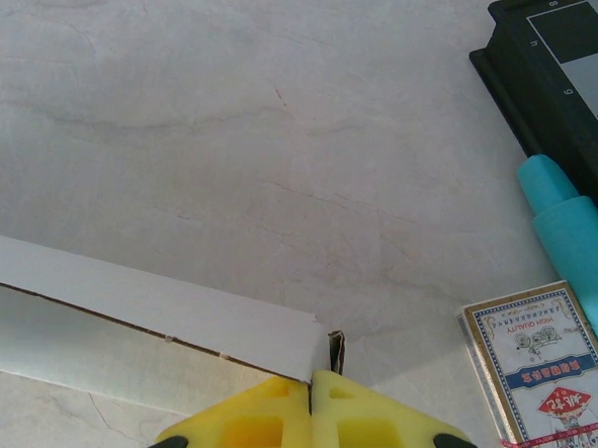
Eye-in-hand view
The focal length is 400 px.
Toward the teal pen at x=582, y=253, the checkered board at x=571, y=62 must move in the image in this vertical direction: down.
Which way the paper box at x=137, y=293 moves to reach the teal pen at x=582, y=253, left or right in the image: right.
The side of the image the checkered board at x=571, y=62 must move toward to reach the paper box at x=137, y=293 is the left.
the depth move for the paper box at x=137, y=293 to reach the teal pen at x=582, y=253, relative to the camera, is farther
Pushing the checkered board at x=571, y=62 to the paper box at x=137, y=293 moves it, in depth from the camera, closer
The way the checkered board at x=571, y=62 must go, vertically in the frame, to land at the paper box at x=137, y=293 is down.
